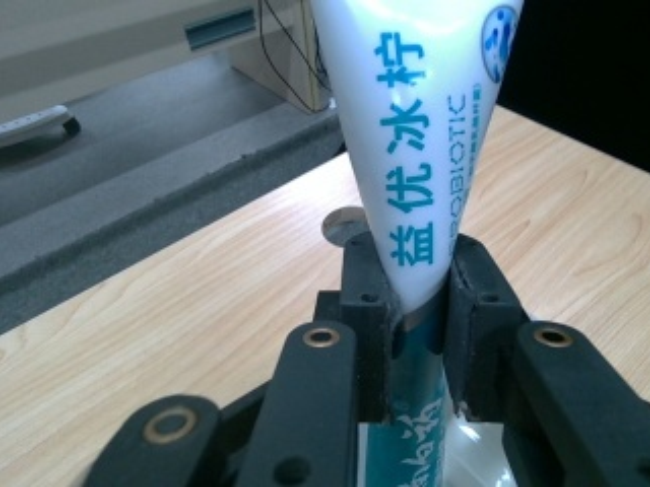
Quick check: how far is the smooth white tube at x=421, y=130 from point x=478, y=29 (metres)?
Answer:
0.017 m
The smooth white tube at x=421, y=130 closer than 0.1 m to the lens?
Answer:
yes
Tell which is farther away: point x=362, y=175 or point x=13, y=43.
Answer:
point x=13, y=43
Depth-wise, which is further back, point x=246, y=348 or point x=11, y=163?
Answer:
point x=11, y=163
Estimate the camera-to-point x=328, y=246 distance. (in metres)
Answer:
0.355 m
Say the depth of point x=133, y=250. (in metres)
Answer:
1.219 m
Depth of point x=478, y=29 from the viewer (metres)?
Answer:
0.065 m
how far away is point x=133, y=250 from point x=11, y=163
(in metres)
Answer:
0.667 m
